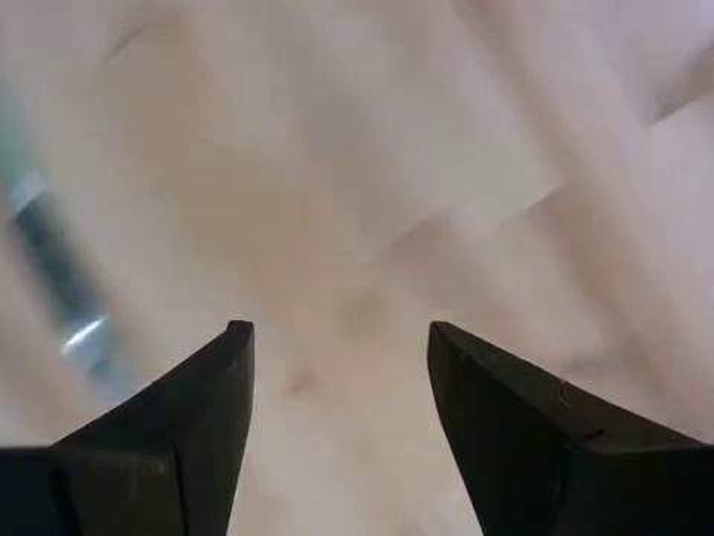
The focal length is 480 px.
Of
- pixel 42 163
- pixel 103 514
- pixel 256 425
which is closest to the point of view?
pixel 103 514

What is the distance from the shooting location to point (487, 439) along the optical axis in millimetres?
85

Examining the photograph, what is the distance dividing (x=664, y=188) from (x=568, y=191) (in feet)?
0.13

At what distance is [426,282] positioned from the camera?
0.688 feet

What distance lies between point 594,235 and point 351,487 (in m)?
0.15

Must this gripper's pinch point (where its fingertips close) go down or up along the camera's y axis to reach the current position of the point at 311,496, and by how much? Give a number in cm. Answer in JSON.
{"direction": "down", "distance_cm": 8.8}

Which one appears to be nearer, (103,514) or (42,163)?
(103,514)

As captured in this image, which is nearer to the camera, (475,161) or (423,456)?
(475,161)

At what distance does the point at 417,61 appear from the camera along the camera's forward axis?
19.2cm

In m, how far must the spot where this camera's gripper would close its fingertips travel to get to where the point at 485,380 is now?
0.03

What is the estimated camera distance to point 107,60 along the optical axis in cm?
17.7

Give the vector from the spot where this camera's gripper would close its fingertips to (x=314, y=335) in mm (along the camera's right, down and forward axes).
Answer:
(-18, 12, 99)

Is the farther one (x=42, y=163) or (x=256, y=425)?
(x=256, y=425)

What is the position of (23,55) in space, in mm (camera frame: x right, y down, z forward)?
(-129, -82, 173)

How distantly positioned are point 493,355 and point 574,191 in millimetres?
141

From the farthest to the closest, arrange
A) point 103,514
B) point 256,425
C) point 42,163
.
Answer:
1. point 256,425
2. point 42,163
3. point 103,514

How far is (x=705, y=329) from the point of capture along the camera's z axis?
8.99 inches

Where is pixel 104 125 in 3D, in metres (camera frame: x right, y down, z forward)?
(-0.100, -0.056, 0.182)

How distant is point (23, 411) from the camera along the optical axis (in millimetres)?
200

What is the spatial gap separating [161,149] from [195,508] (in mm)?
157

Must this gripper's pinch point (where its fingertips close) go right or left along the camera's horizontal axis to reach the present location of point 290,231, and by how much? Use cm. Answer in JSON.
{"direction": "left", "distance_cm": 2.7}

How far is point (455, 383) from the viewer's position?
0.10m

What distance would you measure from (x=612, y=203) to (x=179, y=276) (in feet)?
0.60

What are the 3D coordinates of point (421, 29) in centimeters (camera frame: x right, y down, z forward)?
(2.5, -9.2, 18.9)

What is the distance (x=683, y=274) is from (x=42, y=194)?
272mm

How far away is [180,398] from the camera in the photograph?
0.07m

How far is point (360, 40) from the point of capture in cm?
18.8
